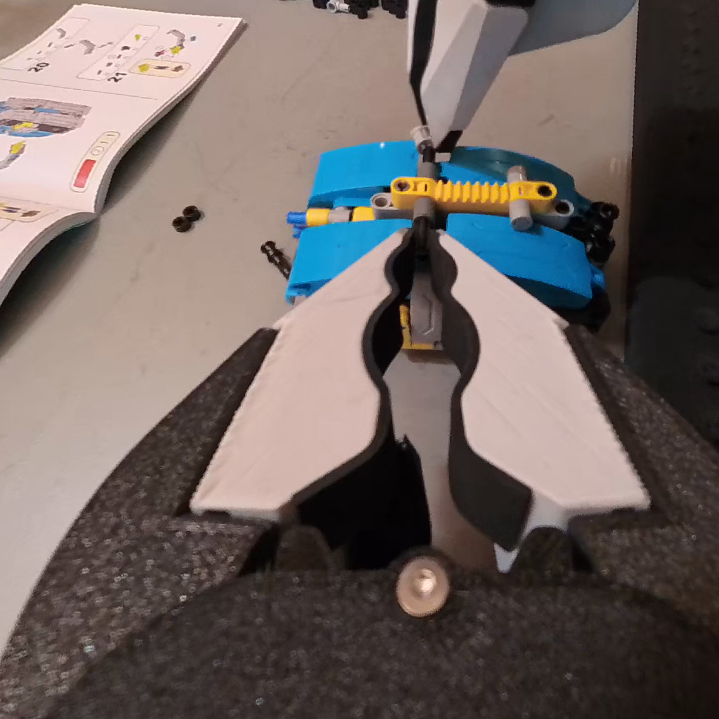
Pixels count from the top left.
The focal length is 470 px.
the point at (212, 104) distance from viewpoint:
0.28 metres.
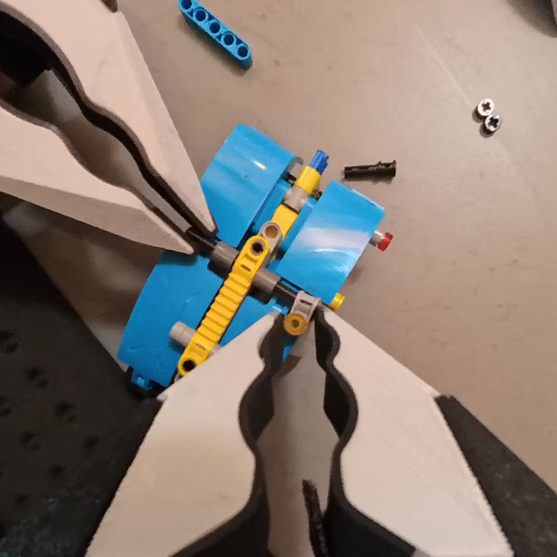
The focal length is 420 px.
the blue model @ (250, 257) distance from viewpoint:
0.15 metres.
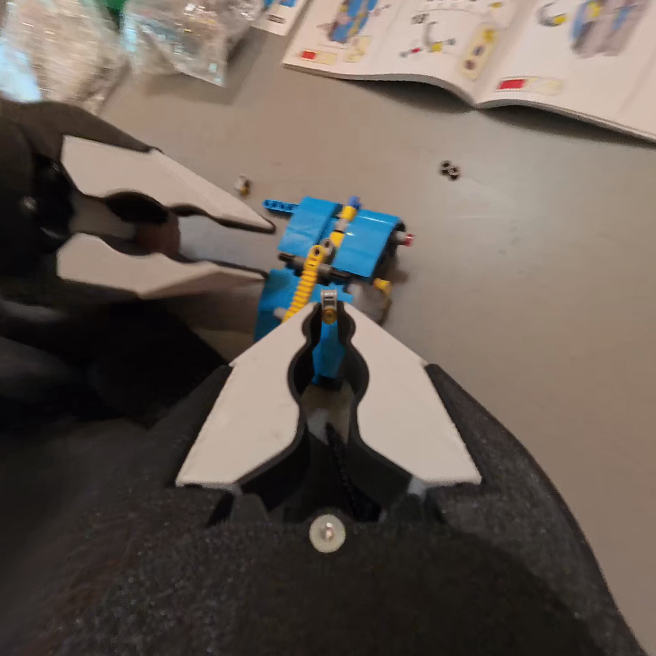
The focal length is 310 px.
the grey table @ (520, 287) distance from viewpoint:
0.19 metres.
